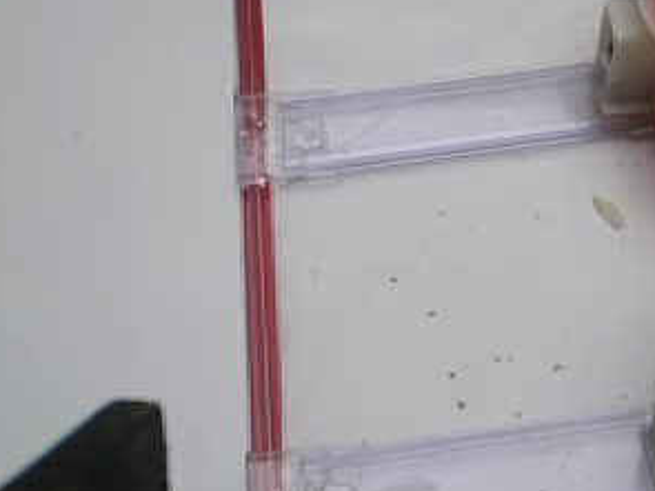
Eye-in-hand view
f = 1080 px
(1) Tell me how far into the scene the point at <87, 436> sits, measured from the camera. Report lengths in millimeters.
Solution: 109 mm
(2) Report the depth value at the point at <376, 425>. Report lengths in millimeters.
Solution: 343 mm
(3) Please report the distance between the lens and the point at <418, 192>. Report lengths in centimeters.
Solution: 38.4 cm
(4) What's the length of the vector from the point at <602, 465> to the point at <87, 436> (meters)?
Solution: 0.247 m
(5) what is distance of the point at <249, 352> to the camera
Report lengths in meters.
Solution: 0.362 m
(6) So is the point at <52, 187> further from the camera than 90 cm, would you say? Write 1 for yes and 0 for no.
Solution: 0
